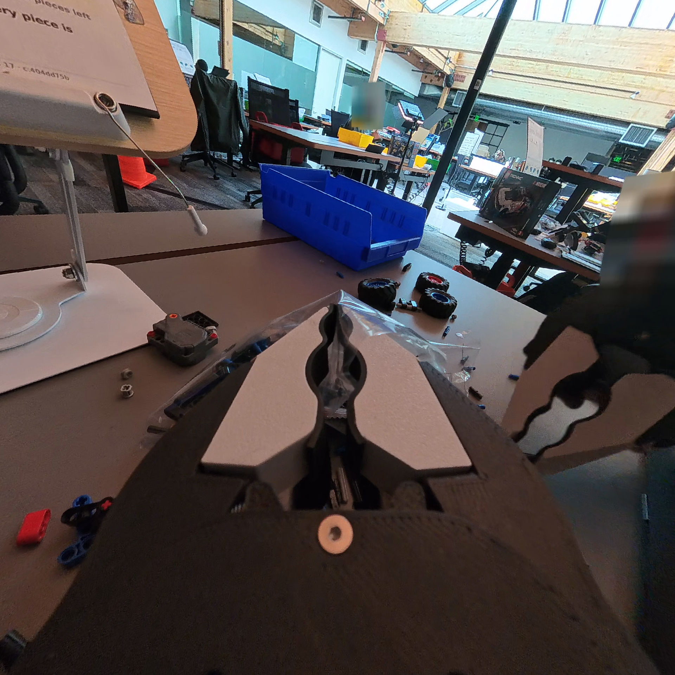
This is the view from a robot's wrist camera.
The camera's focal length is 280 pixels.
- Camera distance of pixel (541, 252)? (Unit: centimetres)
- about 132.5 cm
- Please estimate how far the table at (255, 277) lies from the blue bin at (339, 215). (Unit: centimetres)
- about 18.5 cm
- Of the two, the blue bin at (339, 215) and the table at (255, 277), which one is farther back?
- the blue bin
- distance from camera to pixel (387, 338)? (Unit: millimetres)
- about 107 mm
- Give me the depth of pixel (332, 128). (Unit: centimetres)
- about 358.9 cm
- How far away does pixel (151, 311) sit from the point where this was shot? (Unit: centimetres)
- about 29.6 cm
